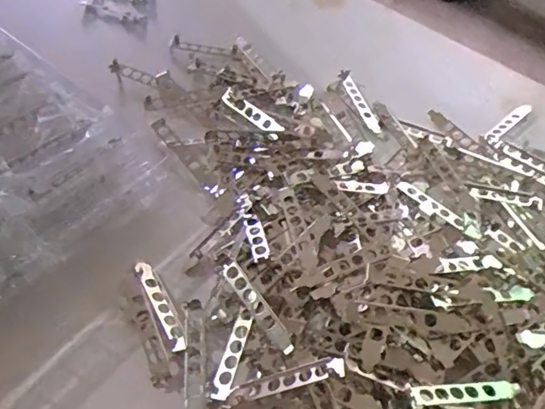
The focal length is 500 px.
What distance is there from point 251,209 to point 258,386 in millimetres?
202

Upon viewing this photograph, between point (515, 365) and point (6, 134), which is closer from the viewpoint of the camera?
point (515, 365)

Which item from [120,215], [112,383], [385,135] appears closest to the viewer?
[112,383]

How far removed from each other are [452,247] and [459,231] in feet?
0.099

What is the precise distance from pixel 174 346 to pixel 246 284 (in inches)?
3.62

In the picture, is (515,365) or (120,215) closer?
(515,365)

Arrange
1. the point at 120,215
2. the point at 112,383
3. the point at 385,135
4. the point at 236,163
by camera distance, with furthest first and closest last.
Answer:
the point at 385,135
the point at 236,163
the point at 120,215
the point at 112,383

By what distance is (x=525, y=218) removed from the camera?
23.73 inches

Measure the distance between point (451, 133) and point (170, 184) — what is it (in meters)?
0.400

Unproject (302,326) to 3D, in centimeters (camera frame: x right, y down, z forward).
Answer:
(2.9, 11.9, 49.3)

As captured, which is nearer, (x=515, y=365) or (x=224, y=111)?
(x=515, y=365)

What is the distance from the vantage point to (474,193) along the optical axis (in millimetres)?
637

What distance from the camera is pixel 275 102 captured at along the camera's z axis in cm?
70.9

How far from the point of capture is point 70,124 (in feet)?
1.899

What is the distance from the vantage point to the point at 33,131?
566mm

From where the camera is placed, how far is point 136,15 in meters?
0.829

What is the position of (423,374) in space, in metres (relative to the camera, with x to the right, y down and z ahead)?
(0.140, 0.158, 0.467)

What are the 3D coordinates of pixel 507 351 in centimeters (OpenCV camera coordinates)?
(22.9, 14.4, 49.2)

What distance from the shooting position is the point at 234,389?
0.466 metres

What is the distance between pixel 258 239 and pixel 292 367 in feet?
0.479

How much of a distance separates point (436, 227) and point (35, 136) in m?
0.475

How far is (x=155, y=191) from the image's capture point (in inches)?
22.88

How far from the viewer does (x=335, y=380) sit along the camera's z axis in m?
0.469
